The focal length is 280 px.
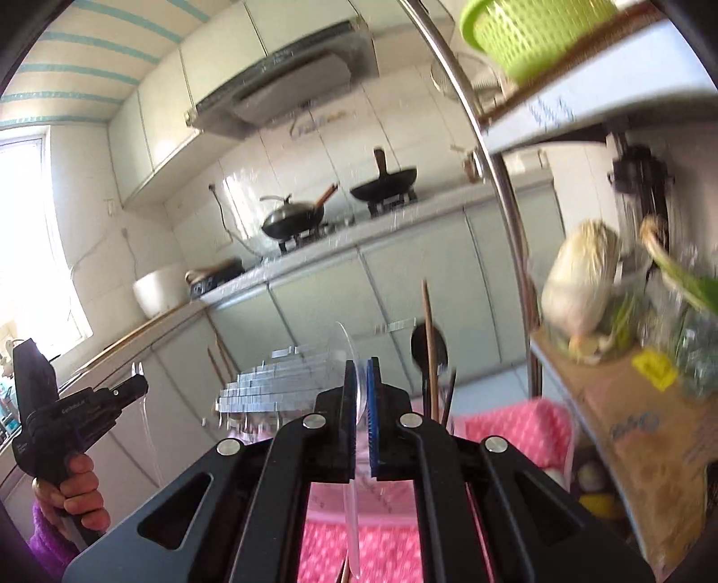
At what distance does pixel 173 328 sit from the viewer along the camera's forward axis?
3.090 ft

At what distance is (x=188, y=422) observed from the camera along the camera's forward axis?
0.848 metres

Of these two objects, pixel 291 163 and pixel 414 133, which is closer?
pixel 414 133

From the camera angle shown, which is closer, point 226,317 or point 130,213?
point 226,317

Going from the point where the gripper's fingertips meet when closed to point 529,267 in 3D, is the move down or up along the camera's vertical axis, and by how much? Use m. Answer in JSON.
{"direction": "up", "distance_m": 0.084}

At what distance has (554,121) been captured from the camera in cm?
17.6

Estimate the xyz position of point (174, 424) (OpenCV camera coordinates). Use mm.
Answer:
(-698, 482, 780)

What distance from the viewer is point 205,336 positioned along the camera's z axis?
1116mm

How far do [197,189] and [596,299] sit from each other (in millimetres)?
2057

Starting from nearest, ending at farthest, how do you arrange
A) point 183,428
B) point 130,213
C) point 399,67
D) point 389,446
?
point 389,446
point 183,428
point 399,67
point 130,213

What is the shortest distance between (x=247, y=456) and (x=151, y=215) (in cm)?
210.5

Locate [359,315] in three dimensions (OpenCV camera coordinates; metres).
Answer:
(-0.004, 0.072, 1.053)

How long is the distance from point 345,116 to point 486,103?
1159 millimetres

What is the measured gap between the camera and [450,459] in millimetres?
60

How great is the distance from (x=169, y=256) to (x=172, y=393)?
1.192 m

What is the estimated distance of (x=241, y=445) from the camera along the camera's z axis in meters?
0.065

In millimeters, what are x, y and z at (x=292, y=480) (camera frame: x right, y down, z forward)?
(-16, 44, 54)

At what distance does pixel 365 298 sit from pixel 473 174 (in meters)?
0.754

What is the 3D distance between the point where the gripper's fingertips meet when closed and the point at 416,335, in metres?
0.109

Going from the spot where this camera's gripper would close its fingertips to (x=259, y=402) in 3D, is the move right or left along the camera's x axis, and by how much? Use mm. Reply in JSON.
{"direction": "left", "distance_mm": 89}

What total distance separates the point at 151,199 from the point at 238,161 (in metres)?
0.701

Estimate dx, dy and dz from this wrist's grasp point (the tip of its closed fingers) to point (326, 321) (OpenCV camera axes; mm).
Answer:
(-134, 63, 952)

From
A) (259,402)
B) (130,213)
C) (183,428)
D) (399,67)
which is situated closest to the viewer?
(259,402)

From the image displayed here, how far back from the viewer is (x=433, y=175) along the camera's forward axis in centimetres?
134.3

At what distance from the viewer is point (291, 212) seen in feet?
3.889

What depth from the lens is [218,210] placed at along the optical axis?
1578 millimetres

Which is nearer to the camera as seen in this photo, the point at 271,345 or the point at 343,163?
the point at 271,345
